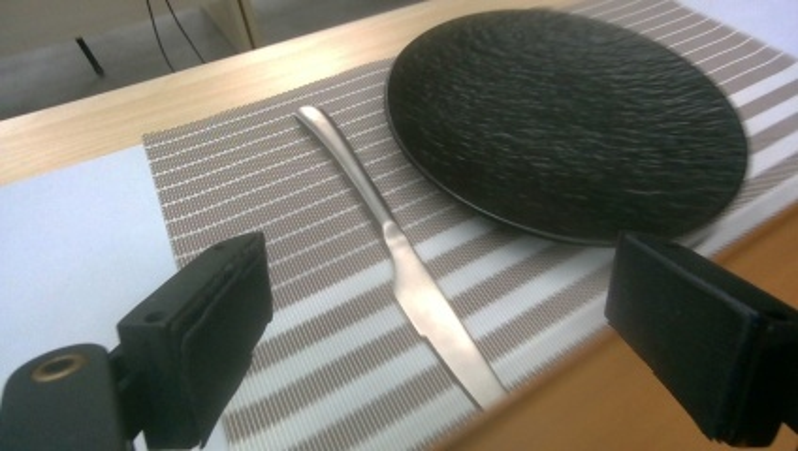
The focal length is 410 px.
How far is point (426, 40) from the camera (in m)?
0.28
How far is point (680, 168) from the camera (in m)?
0.22
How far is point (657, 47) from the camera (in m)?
0.28
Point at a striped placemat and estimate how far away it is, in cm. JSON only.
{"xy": [347, 388], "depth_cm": 16.6}
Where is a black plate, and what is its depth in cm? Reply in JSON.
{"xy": [558, 119], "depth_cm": 25.1}
